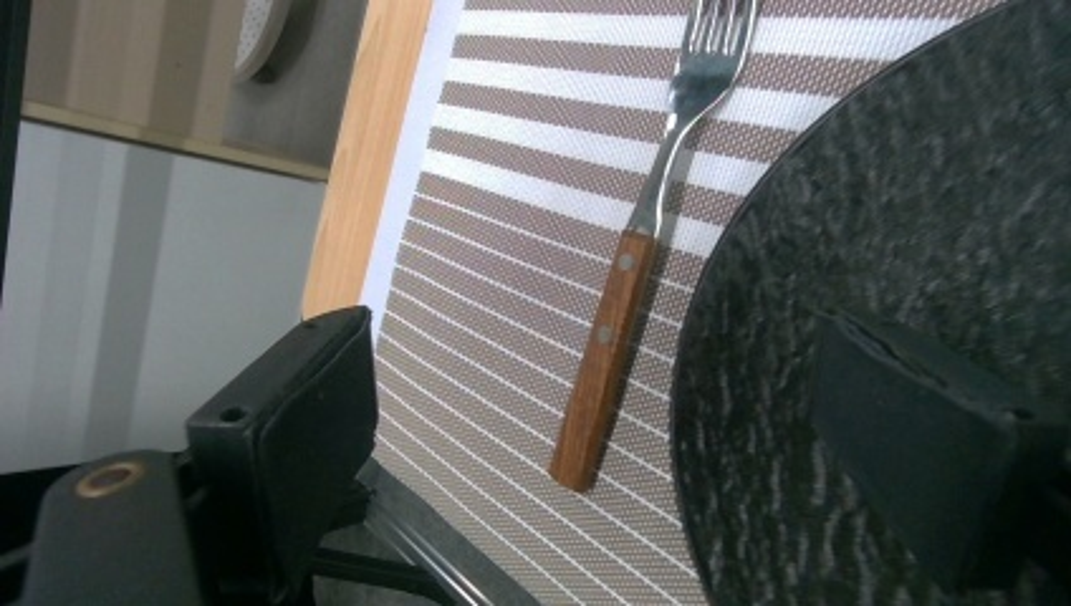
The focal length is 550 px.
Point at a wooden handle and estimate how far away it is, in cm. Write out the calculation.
Position in the image: (597, 387)
Endpoints: (568, 485), (646, 234)
Size in pixels = sqrt((646 - 568)^2 + (485 - 234)^2) = 263 px
Real size ≈ 9.6 cm
Distance = focal length * real size / size in pixels = 550 * 9.6 / 263 = 20.1 cm
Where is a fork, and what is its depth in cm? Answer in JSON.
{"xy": [718, 29], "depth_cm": 18.4}
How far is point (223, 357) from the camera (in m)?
1.234
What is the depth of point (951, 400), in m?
0.068
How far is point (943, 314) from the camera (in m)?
0.134
